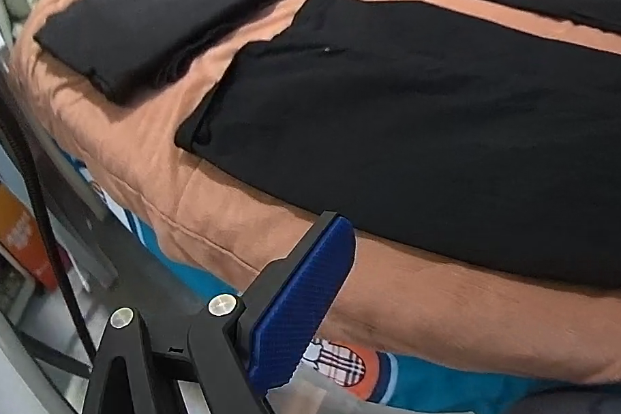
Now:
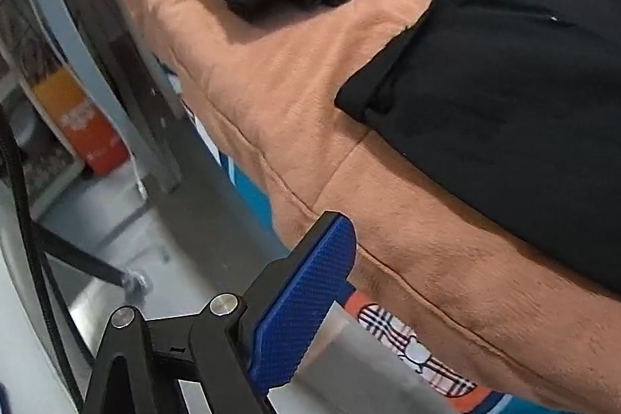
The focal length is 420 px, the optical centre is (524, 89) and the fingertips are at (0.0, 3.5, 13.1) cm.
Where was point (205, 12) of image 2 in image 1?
[92, 106]
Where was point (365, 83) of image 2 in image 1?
[190, 126]
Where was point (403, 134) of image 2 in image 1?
[220, 155]
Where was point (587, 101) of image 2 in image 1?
[348, 103]
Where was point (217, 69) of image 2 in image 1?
[105, 144]
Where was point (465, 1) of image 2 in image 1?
[261, 54]
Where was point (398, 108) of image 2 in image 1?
[214, 138]
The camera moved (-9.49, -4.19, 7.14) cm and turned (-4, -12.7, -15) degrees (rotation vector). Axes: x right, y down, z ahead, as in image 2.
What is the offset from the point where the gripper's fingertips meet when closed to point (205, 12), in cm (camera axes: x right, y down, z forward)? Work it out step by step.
Same point in image 1: (92, 106)
Lens distortion: too large to triangulate
Depth by eye ≈ 21.2 cm
Right of the camera ≈ -20.8 cm
Down from the camera ≈ -5.0 cm
Offset = (right, down, depth) - fingertips = (-20.8, -5.0, 21.2) - (0.0, 3.5, 13.1) = (-20.8, -8.5, 8.1) cm
If I closed now, would that point be between the fingertips? no
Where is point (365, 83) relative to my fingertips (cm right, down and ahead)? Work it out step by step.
Same point in image 1: (190, 126)
Lens distortion: too large to triangulate
Depth by eye ≈ 19.9 cm
Right of the camera ≈ -7.9 cm
Down from the camera ≈ -0.3 cm
Offset = (right, down, depth) - fingertips = (-7.9, -0.3, 19.9) - (0.0, 3.5, 13.1) = (-7.9, -3.8, 6.8) cm
If I closed now, would that point be between the fingertips? no
